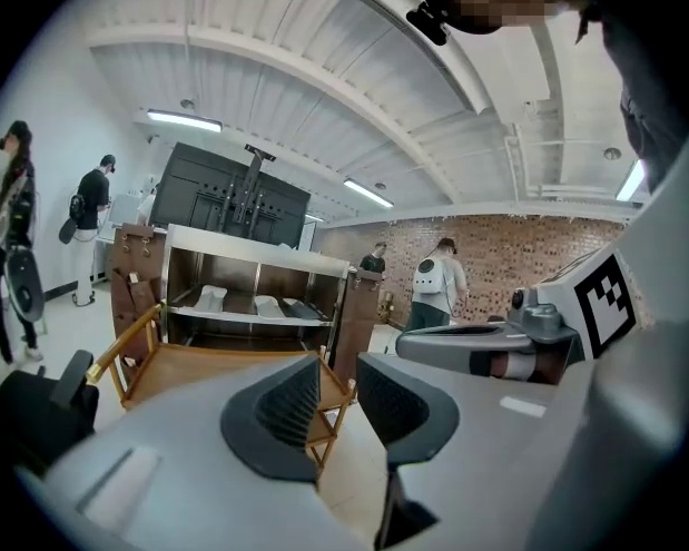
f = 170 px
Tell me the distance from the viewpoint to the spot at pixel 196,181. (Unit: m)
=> 0.831
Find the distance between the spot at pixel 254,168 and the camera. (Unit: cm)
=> 101.6
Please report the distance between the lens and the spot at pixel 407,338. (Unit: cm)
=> 12.8
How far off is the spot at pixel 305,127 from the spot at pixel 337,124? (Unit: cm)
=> 50.9
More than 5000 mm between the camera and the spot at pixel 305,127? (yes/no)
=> No.
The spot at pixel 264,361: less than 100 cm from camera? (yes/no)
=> Yes.
